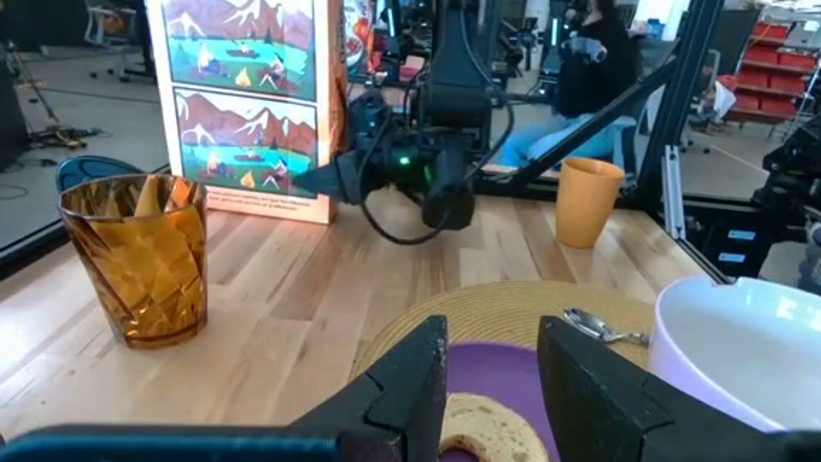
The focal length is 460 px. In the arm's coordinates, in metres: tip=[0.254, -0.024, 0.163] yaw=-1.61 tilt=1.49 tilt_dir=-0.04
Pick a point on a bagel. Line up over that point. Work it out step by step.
Bagel: at (485, 430)
Spot straight below the gripper: below the image
Offset right in the image ≈ 0.020 m
Offset up in the image ≈ 0.118 m
Image right, in the arm's axes = (cos(yaw), sin(yaw)) = (cos(-1.61), sin(-1.61)) = (-0.039, -0.999)
Image up, in the arm's axes = (-sin(yaw), cos(yaw)) = (0.999, -0.039)
Move = offset right × image right + offset up × image up = 0.020 × (-0.039, -0.999) + 0.118 × (0.999, -0.039) = (0.117, -0.025) m
Goal = tip + move = (0.254, -0.024) + (0.117, -0.025) = (0.371, -0.049) m
Length of the move = √(0.117² + (-0.025)²) = 0.120 m
Lined up to begin with (within 0.02 m)? 0.120 ≥ 0.02, so no
